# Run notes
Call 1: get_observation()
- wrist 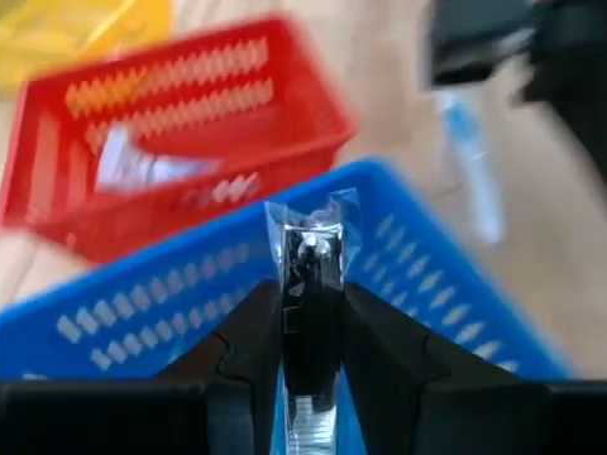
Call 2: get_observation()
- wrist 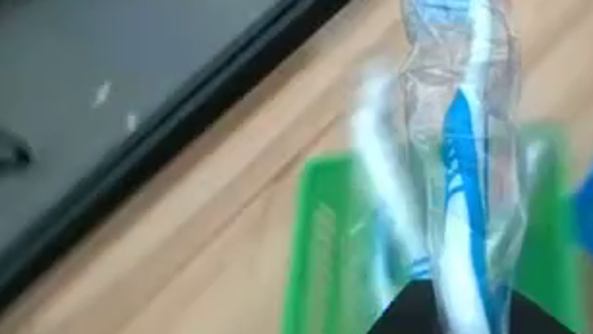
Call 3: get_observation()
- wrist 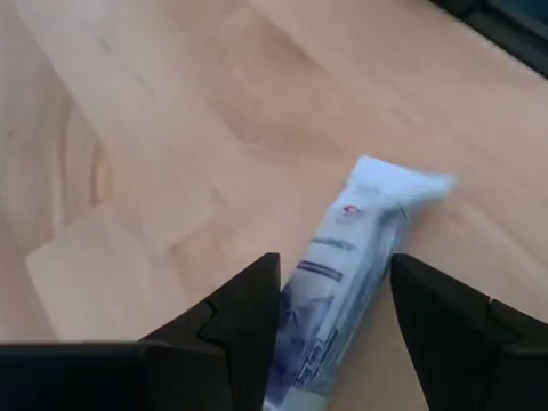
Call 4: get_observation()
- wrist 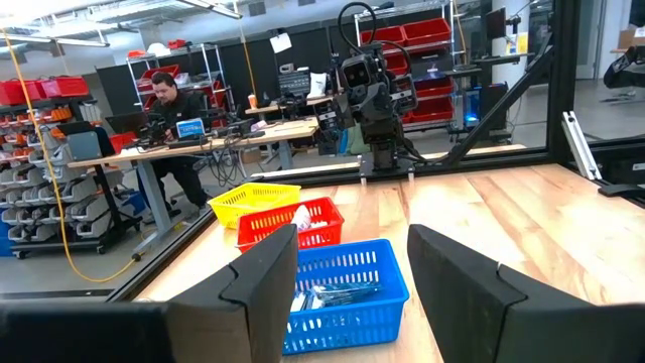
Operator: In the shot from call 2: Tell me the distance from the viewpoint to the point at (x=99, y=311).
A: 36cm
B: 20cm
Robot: A: 36cm
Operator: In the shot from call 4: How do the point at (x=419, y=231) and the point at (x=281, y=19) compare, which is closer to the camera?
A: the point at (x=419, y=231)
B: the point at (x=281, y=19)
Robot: A: the point at (x=419, y=231)
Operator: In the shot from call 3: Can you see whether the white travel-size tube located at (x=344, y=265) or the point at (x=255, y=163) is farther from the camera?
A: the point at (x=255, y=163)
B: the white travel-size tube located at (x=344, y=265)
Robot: A: the point at (x=255, y=163)
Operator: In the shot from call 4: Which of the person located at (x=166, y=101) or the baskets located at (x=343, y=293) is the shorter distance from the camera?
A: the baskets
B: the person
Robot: A: the baskets
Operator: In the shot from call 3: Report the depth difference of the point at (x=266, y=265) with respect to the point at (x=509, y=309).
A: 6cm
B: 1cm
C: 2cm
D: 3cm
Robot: D: 3cm
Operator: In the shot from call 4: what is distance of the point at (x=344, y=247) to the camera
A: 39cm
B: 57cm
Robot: A: 39cm
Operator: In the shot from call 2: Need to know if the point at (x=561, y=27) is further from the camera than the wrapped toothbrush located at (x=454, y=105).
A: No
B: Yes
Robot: B: Yes
